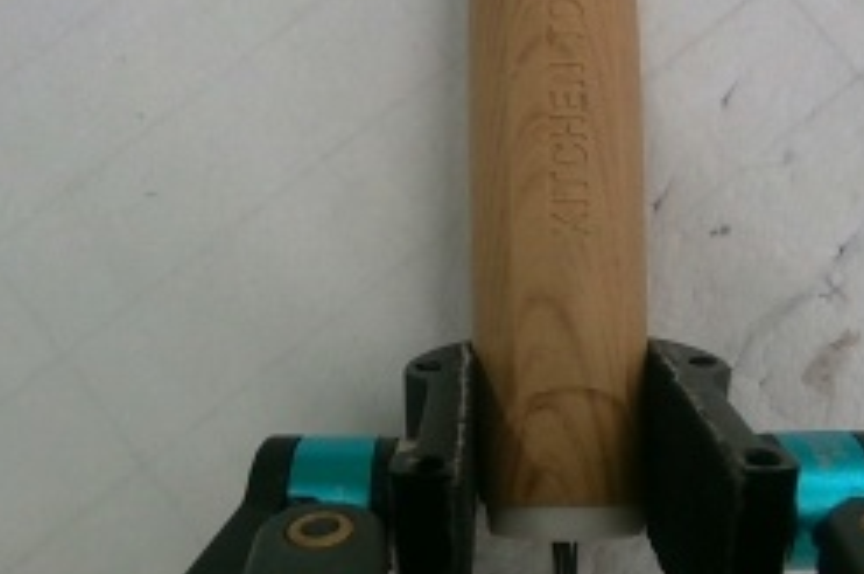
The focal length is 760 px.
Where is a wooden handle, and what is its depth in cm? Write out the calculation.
Pixel: (554, 12)
Endpoints: (473, 249), (641, 246)
Span in pixels = sqrt((641 - 473)^2 + (249 - 246)^2) = 168 px
Real span: about 2.0 cm
Distance = focal length * real span / span in pixels = 760 * 2.0 / 168 = 9.0 cm
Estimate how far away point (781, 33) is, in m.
0.116
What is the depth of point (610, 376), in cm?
8.7
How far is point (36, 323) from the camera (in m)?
0.109
